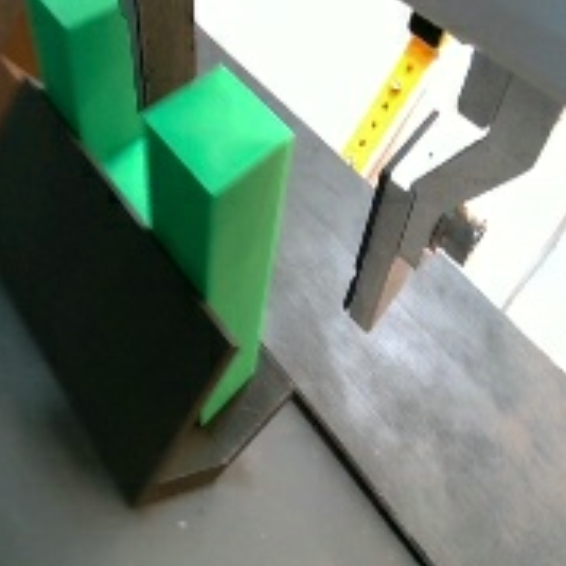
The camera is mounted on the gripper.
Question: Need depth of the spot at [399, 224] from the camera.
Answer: Approx. 4.4 inches

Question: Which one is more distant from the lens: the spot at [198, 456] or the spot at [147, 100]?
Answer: The spot at [198, 456]

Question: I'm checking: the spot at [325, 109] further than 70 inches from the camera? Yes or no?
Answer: No

